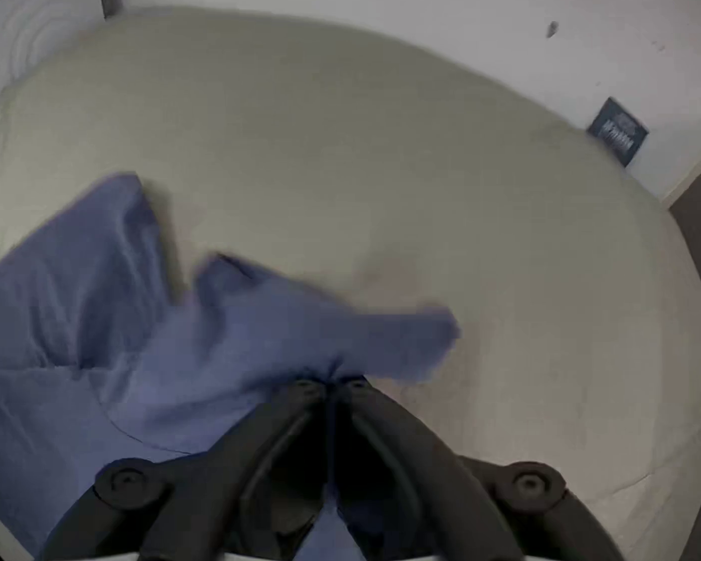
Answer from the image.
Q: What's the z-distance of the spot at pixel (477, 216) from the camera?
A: about 0.266 meters
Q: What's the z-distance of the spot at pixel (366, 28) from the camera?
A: about 0.533 meters
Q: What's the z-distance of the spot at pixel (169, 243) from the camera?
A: about 0.198 meters
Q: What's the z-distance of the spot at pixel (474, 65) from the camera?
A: about 0.527 meters
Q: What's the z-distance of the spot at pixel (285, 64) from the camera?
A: about 0.358 meters
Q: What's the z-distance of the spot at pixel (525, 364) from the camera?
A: about 0.205 meters
